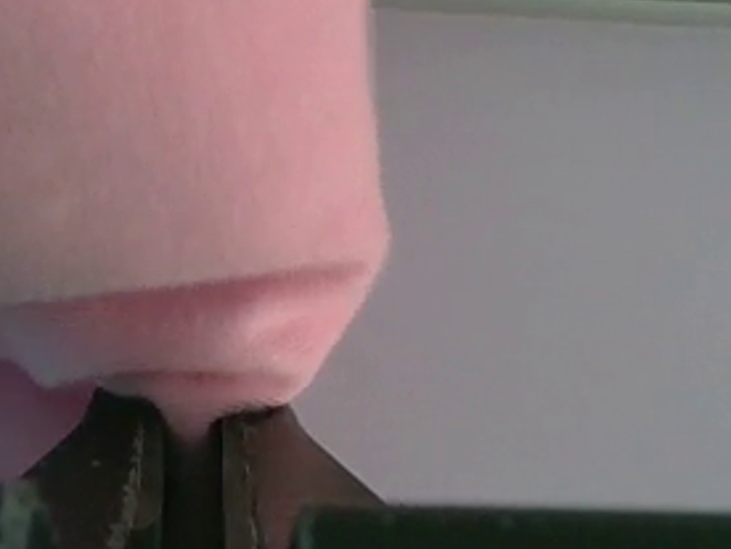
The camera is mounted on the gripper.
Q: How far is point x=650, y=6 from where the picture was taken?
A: Around 31.0 centimetres
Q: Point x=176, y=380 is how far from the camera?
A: Around 11.3 centimetres
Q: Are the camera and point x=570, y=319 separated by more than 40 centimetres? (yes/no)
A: No
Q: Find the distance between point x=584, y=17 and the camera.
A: Around 31.3 centimetres
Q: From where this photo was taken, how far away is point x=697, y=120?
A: Around 30.7 centimetres
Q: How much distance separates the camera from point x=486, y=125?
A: Around 30.5 centimetres
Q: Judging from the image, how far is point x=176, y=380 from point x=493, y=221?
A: Around 19.5 centimetres
